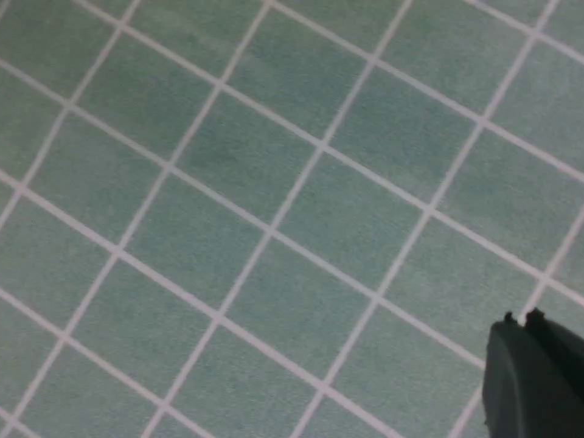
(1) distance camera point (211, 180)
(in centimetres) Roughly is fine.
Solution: 22cm
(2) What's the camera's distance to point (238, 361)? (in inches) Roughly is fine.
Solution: 8in
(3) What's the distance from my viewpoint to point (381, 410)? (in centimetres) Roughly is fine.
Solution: 20cm
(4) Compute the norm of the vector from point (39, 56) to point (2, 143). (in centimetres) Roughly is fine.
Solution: 4cm
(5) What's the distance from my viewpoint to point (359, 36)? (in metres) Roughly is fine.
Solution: 0.22m
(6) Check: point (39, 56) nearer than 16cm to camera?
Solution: no
